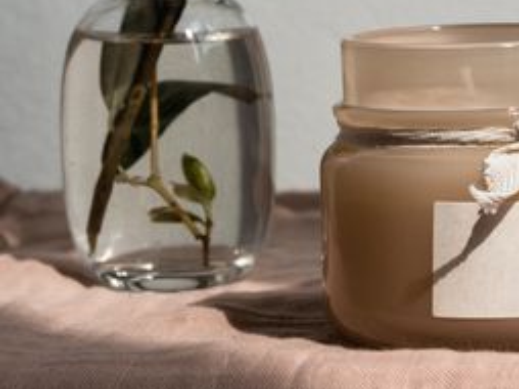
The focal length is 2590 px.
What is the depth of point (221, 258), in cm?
91.4
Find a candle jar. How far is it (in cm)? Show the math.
Position in the image: (436, 213)
Opposite edges: (444, 29), (493, 344)
Apparent size = sqrt((493 - 444)**2 + (344 - 29)**2) = 319 px
Physical size ~ 9.5 cm
Depth = focal length * physical size / apparent size = 2590 * 9.5 / 319 = 77.1 cm
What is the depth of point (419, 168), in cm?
76.6
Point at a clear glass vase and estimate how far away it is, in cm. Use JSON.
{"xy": [168, 136], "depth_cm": 90.6}
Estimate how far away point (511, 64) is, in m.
0.780
